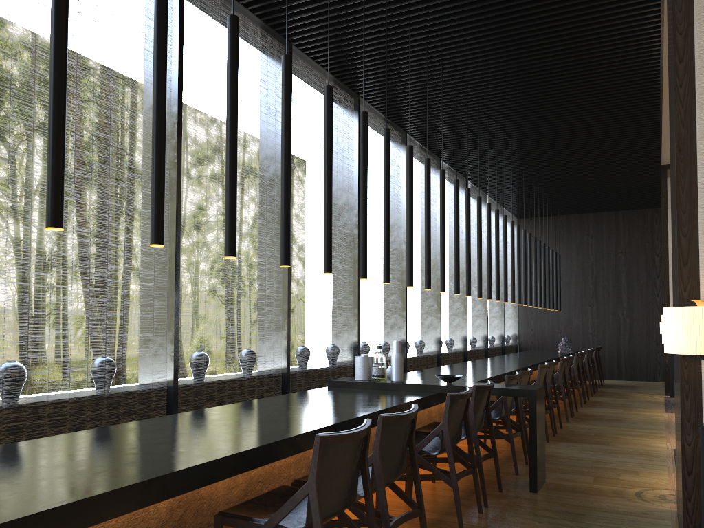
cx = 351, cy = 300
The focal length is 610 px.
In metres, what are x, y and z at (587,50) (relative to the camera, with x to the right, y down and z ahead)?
(2.31, -2.45, 5.98)

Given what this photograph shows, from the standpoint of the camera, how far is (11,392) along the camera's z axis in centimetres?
334

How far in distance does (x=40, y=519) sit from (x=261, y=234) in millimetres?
4351

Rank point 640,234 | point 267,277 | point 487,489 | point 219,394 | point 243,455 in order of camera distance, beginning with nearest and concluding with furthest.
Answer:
1. point 243,455
2. point 487,489
3. point 219,394
4. point 267,277
5. point 640,234

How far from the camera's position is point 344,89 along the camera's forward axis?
695cm

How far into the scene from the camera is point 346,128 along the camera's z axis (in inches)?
284

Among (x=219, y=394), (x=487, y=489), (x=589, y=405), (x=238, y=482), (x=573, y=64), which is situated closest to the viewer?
(x=238, y=482)

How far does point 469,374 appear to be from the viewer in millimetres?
6763

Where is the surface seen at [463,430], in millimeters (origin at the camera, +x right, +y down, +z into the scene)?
(838, 980, 4563)

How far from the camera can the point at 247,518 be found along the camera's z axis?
2402 millimetres

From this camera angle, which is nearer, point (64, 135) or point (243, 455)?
point (64, 135)

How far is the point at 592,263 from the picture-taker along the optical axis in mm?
14397

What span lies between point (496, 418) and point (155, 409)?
282 centimetres

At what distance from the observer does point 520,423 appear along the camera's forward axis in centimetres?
547

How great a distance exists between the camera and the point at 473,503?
423 centimetres

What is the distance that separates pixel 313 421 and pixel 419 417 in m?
2.21

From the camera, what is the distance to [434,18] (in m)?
5.40

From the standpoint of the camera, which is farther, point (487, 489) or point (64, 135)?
point (487, 489)

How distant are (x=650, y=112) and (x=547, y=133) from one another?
1331 mm

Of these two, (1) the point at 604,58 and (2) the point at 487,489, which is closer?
(2) the point at 487,489

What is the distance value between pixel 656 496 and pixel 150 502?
3.79 meters

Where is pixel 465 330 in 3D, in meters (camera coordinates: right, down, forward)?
(2.06, 0.55, 11.08)

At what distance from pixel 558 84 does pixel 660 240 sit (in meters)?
8.45
